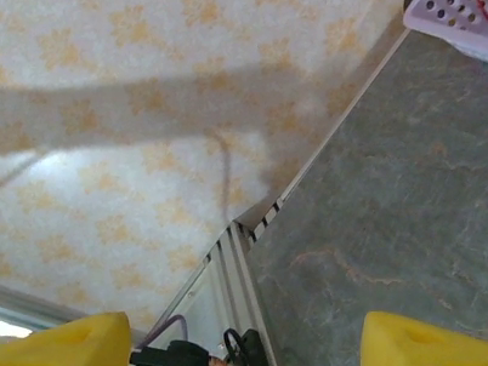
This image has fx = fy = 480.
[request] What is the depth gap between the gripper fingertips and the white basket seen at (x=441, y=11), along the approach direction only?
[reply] approximately 400 millimeters
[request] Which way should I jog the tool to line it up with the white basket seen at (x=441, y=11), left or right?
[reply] right
